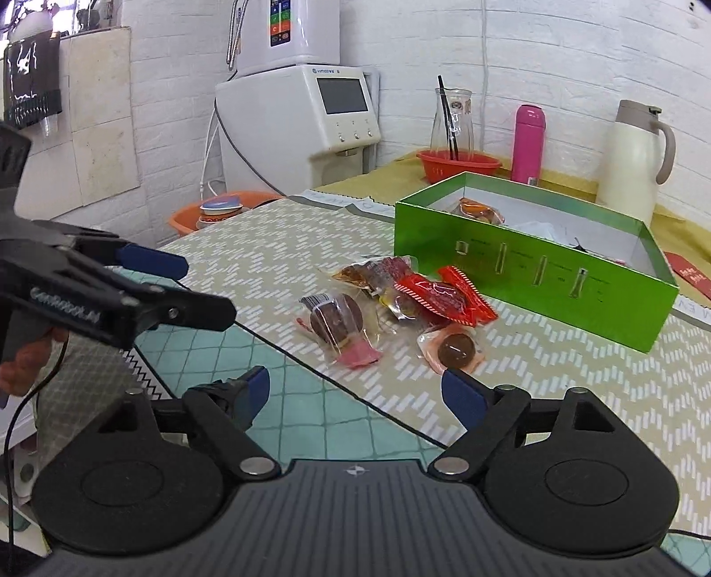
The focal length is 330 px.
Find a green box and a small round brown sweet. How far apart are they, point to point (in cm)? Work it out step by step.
Green box: pixel (613, 301), depth ≈ 21.5 cm
Small round brown sweet: pixel (457, 349), depth ≈ 21.7 cm
Gap across the image ≈ 14.7 cm
Depth gap = 21.7 - 21.5 = 0.2 cm
Distance = √(gap across the image² + depth gap²) = √(14.7² + 0.2²) = 14.7 cm
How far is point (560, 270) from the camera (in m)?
0.237
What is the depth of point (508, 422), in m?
0.072
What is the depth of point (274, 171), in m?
0.818
